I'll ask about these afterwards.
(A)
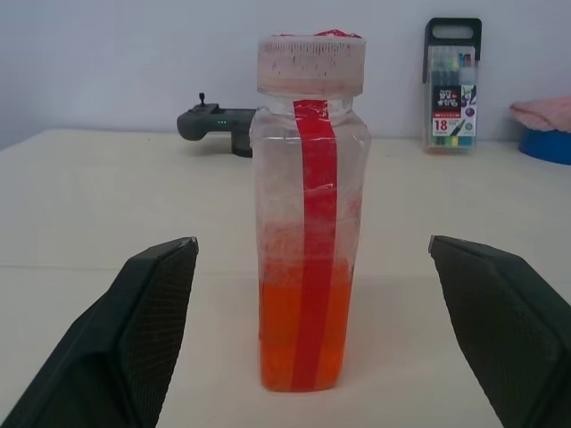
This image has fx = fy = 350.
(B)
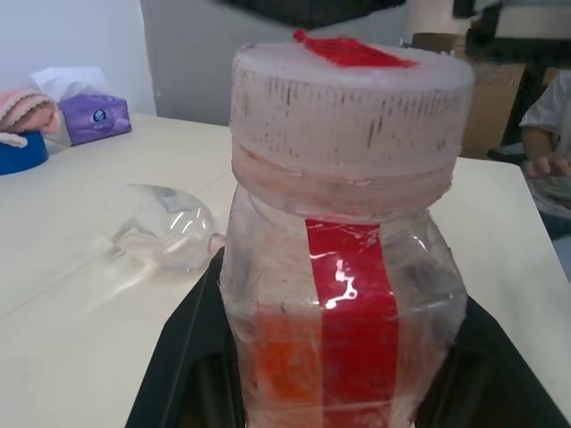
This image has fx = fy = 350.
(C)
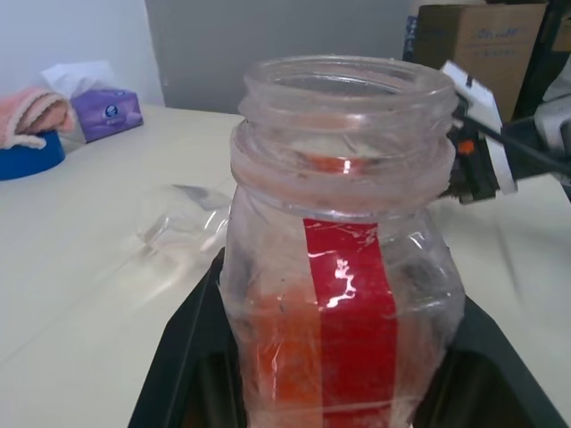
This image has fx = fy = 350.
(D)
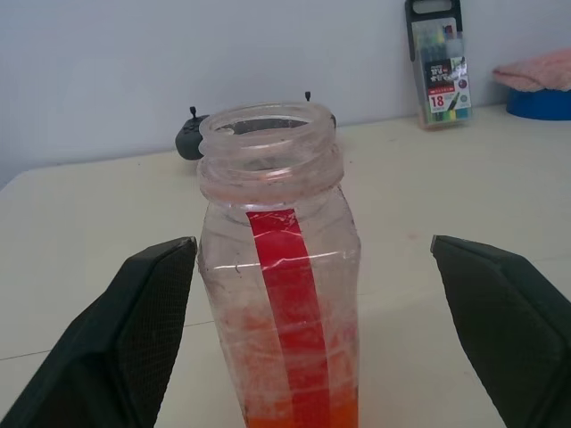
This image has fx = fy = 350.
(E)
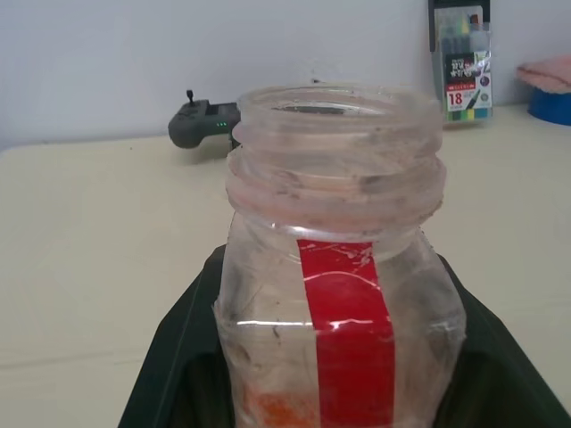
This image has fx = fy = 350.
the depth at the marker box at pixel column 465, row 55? Close to 18.7 in.
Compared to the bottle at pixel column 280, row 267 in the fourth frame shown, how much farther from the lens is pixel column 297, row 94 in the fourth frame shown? Estimated 18.7 in.
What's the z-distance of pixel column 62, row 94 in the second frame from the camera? Around 23.1 in.
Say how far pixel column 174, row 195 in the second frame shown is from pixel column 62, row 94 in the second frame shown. Approximately 17.6 in.
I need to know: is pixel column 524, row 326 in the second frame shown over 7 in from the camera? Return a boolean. True
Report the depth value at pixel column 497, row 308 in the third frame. It's about 10.2 in away.
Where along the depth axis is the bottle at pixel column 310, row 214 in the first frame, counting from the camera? Depth: 5.3 in.
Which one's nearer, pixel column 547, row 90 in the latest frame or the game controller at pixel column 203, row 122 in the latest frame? The game controller at pixel column 203, row 122 in the latest frame, it seems.
